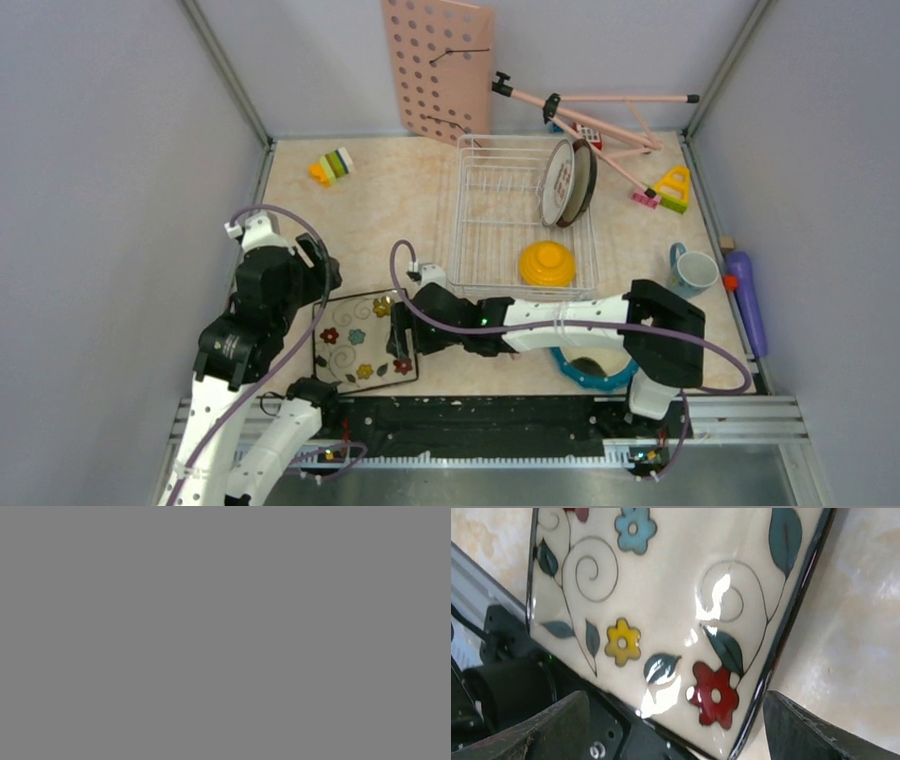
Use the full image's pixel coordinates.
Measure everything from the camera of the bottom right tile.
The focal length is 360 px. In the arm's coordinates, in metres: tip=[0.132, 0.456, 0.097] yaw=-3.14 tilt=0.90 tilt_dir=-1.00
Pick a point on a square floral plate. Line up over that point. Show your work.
Square floral plate: pixel (666, 558)
Spot straight below the gripper: (741, 671)
Error right in the picture ≈ -0.058 m
Error up in the picture ≈ 0.066 m
Picture right, in the arm's axes = (cos(yaw), sin(yaw)) = (cos(-3.14), sin(-3.14)) = (-1.000, -0.002)
Picture up, in the arm's axes = (-sin(yaw), cos(yaw)) = (0.002, -1.000)
Move = error right × picture right + error up × picture up = -0.058 × (-1.000, -0.002) + 0.066 × (0.002, -1.000) = (0.058, -0.066) m
Target = tip + move = (0.132, 0.456) + (0.058, -0.066) = (0.190, 0.390) m
Length of the move = √(0.058² + (-0.066)²) = 0.088 m
Lined up before moving (within 0.02 m)? 0.088 ≥ 0.02, so no
